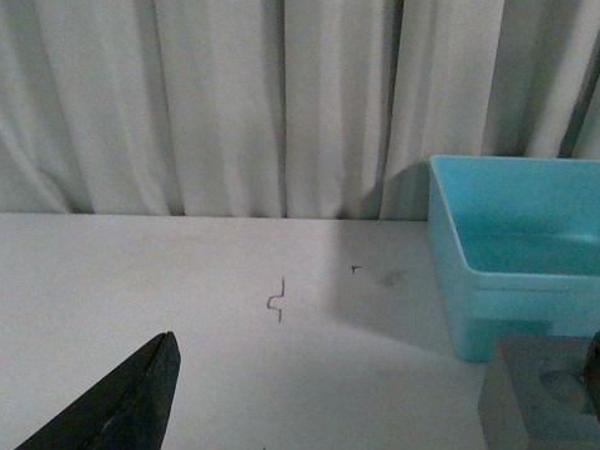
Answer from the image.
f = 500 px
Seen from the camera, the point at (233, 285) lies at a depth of 0.547 m.
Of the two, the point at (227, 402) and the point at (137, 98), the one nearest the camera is the point at (227, 402).
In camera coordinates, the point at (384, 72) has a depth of 0.549 m.
